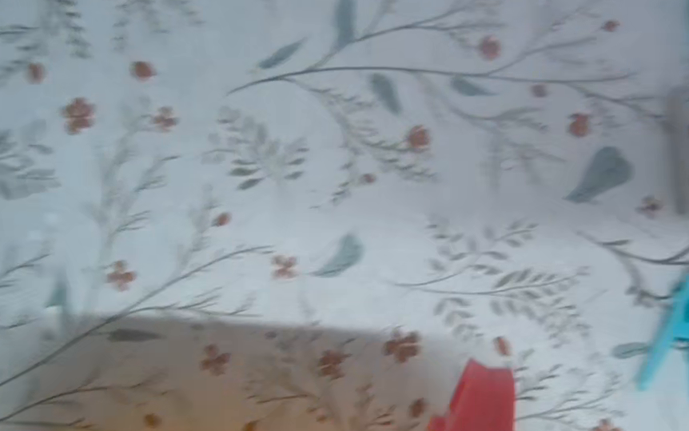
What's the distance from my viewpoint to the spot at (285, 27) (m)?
0.30 metres
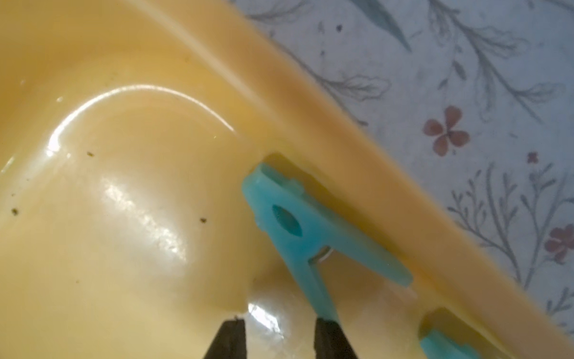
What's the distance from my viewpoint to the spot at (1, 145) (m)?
0.09 metres
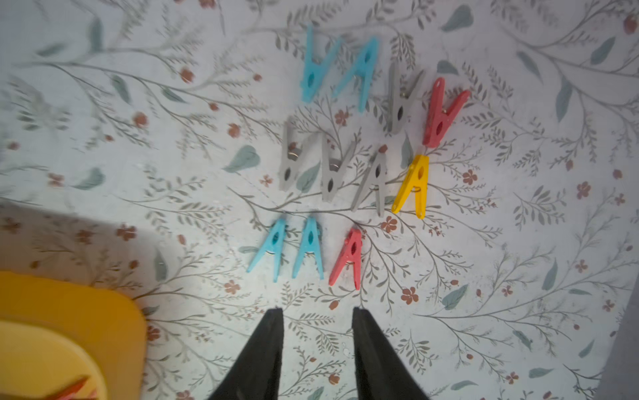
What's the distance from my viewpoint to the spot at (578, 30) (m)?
0.21 metres
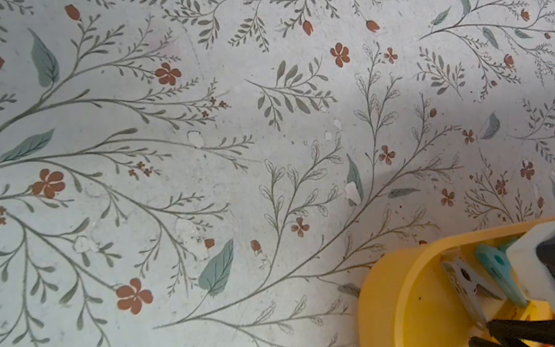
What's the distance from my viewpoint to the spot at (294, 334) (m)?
0.27 metres
